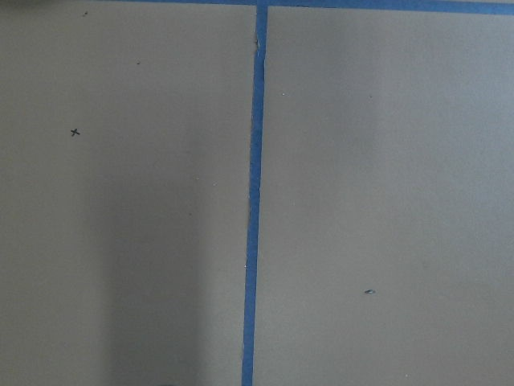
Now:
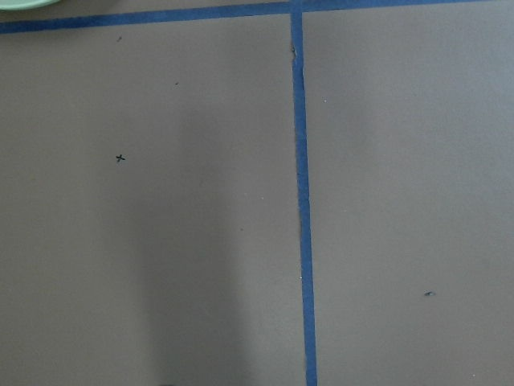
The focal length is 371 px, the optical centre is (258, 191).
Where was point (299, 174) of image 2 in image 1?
[252, 164]
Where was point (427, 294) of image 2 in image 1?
[367, 292]
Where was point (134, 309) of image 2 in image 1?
[76, 284]
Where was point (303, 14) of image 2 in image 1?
[269, 7]
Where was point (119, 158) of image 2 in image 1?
[74, 132]
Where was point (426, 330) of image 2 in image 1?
[363, 327]
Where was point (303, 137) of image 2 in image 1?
[258, 128]
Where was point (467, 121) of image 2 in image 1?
[417, 127]
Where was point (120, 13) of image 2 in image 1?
out of view
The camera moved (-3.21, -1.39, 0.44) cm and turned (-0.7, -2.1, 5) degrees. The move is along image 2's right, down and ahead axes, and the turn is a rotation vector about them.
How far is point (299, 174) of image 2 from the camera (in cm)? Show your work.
In image 1: (252, 164)
Lens distortion: small
Without the rotation = (252, 164) rotated by (0.7, 2.1, -5) degrees = (263, 159)
Shift in x = 263 - 299 = -36 px
Pixels from centre = 263 - 258 = 5 px
Depth = (focal length * move right - pixels from centre * move ahead) / shift = (371 * (-3.21) - 5 * 0.44) / (-36) = (-1190.91 - 2.2) / (-36) = -1193.11 / (-36) = 33.1 cm
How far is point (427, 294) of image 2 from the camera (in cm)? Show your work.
In image 1: (367, 292)
Lens distortion: small
Without the rotation = (367, 292) rotated by (0.7, 2.1, -5) degrees = (390, 278)
Shift in x = 390 - 427 = -37 px
Pixels from centre = 390 - 258 = 132 px
Depth = (focal length * move right - pixels from centre * move ahead) / shift = (371 * (-3.21) - 132 * 0.44) / (-37) = (-1190.91 - 58.08) / (-37) = -1248.99 / (-37) = 33.8 cm
